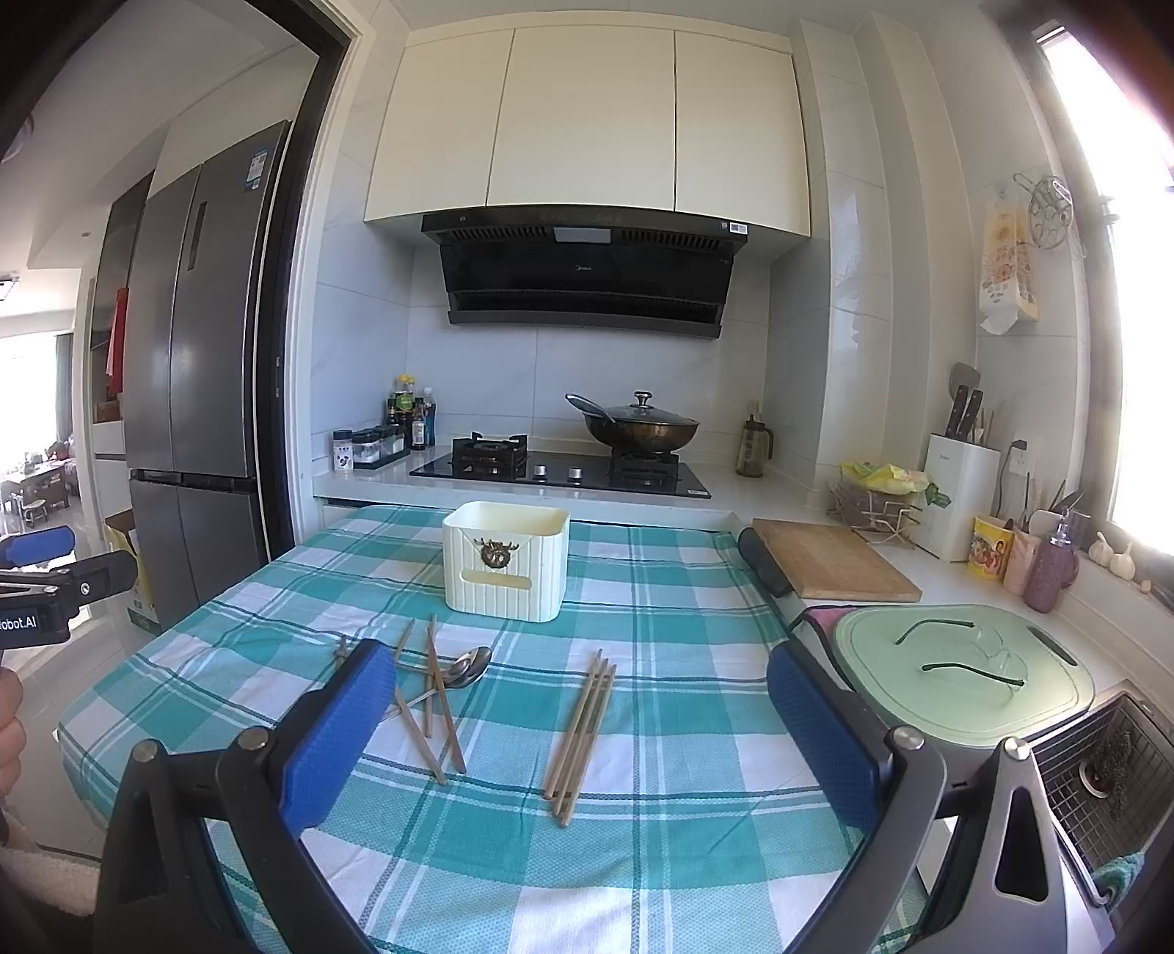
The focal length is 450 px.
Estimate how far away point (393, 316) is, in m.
1.318
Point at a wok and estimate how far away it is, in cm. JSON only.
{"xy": [642, 428], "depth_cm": 109.2}
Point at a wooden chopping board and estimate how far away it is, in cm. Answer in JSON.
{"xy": [825, 561], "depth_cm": 62.7}
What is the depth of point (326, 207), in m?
0.809
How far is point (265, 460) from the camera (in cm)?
93.2
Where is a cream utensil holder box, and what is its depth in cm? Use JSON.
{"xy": [503, 551], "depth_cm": 56.0}
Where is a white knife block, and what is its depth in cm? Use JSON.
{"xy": [963, 472], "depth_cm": 64.1}
